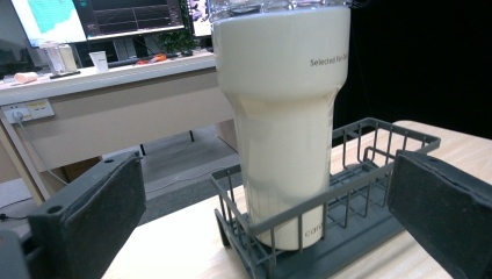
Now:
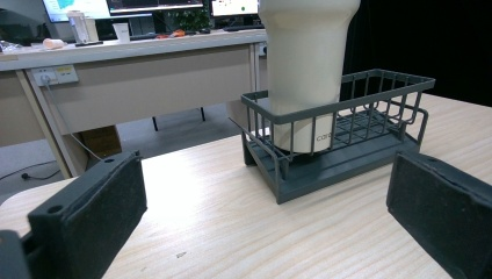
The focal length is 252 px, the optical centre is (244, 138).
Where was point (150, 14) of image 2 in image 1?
[130, 37]
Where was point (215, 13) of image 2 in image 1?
[197, 33]
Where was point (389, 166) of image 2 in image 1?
[394, 241]
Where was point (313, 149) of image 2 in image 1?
[302, 246]
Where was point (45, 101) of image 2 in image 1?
[19, 139]
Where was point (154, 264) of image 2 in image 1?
out of view
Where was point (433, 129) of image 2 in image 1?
hidden
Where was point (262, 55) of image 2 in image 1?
hidden
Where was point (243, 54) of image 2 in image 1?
hidden
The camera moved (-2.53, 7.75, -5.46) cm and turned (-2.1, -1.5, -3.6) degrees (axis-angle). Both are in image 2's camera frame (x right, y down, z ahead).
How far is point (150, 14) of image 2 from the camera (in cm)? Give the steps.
Match in image 1: (130, 37)
Lens distortion: small
With the camera's turn undone = (130, 37) rotated by (2.1, 1.5, 3.6) degrees = (143, 20)
Parallax in x = 143 - 150 = -7 px, too small to triangulate
Depth ~ 163.7 cm
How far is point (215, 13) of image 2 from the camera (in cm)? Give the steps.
Match in image 1: (197, 33)
Lens distortion: small
With the camera's turn undone = (197, 33) rotated by (2.1, 1.5, 3.6) degrees = (210, 20)
Parallax in y = 20 - 13 = 7 px, too small to triangulate
Depth ~ 177.3 cm
